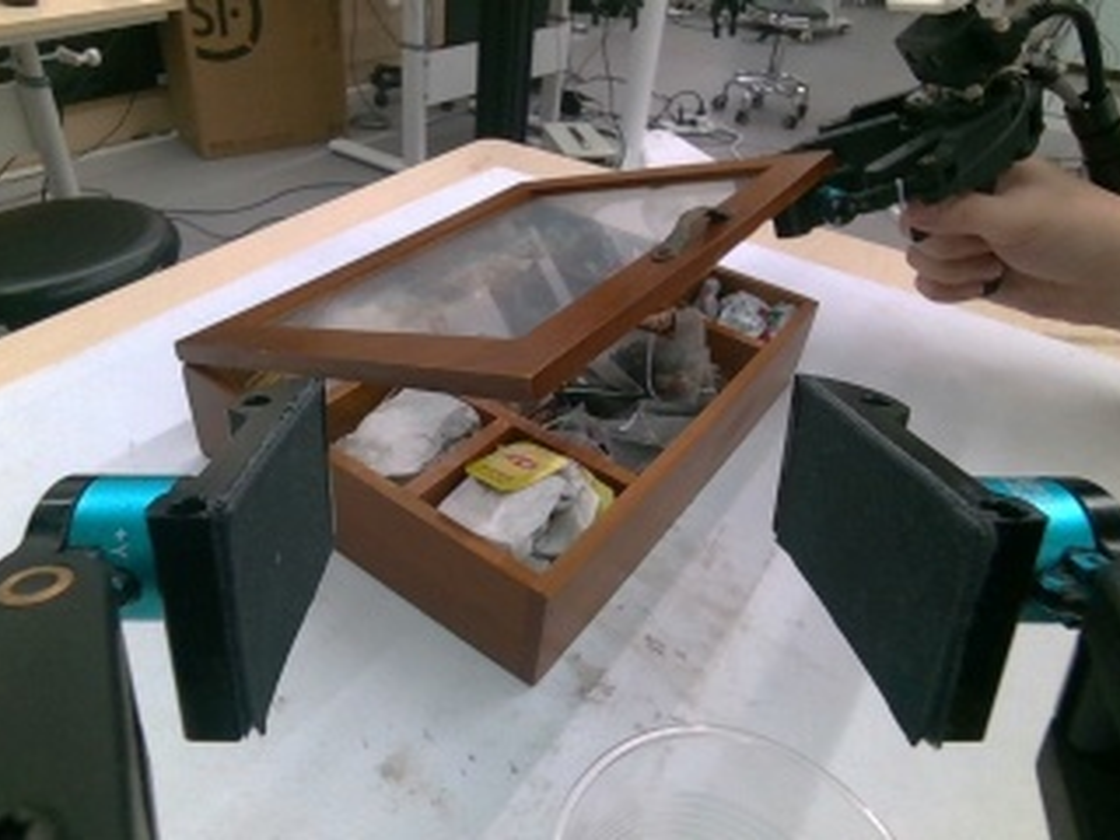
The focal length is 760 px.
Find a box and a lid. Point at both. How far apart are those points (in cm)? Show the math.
Box: pixel (257, 71), depth ~ 236.9 cm
Lid: pixel (488, 306), depth ~ 27.8 cm
Gap across the image ~ 127.9 cm
Depth gap = 236.9 - 27.8 = 209.1 cm
Distance = sqrt(gap across the image**2 + depth gap**2) = sqrt(127.9**2 + 209.1**2) = 245.1 cm
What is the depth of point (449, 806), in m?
0.24
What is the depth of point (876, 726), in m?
0.27
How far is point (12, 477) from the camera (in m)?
0.34
